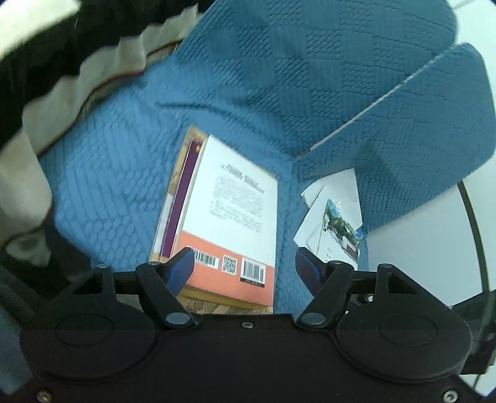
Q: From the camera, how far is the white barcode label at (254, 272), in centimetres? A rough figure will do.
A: Estimated at 30 centimeters.
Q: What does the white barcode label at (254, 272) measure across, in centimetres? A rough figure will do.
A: Probably around 3 centimeters.
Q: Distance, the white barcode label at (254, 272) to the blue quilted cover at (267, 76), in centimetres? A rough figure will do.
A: Estimated: 36 centimeters.
